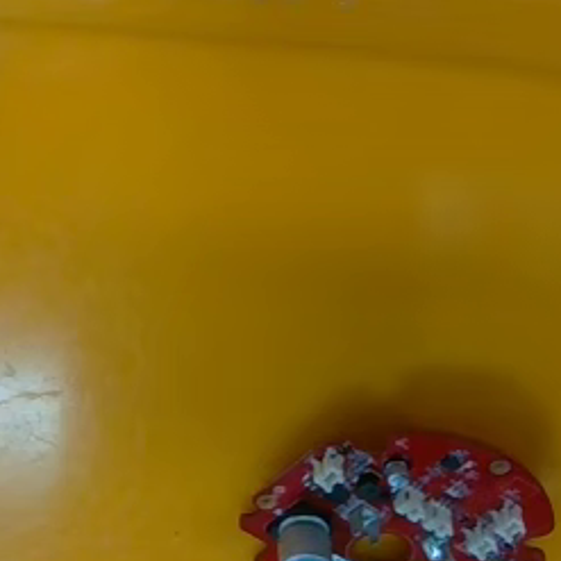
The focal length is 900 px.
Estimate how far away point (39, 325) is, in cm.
25.2
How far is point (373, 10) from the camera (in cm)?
15.5
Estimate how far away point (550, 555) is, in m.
0.293
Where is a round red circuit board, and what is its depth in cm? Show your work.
Pixel: (464, 505)
Opposite edges: (262, 543), (550, 505)
Span in the image = sqrt((550 - 262)^2 + (543 - 505)^2) = 290 px
Real span: about 8.7 cm
Depth = focal length * real span / span in the image = 900 * 8.7 / 290 = 27.0 cm
